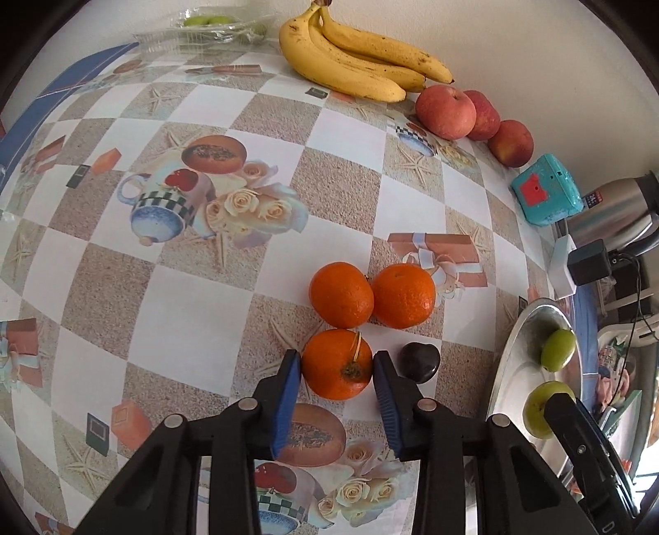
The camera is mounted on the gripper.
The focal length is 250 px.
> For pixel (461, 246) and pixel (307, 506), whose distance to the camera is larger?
pixel (461, 246)
